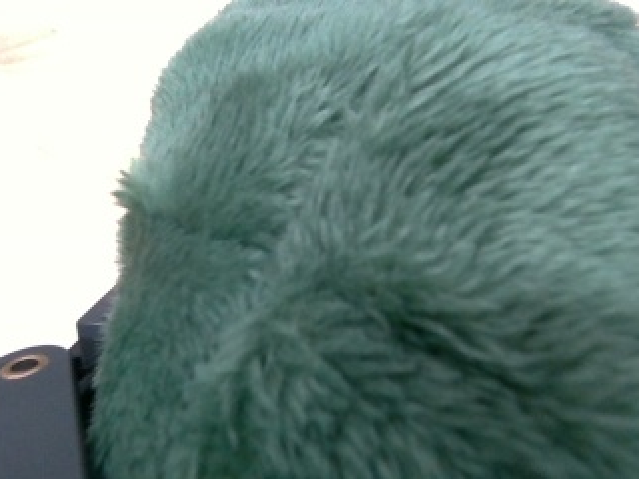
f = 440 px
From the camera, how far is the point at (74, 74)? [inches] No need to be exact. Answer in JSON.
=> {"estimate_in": 7}
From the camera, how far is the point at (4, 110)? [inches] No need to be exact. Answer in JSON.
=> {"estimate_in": 7}
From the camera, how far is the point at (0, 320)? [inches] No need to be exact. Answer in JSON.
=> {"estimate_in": 5}
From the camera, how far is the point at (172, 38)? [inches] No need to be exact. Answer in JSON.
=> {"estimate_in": 7}
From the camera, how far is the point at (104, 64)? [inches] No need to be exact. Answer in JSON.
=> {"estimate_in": 7}
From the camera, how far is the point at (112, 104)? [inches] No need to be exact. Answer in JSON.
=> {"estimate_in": 6}
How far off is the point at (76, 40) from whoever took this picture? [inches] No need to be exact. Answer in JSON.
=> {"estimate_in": 7}
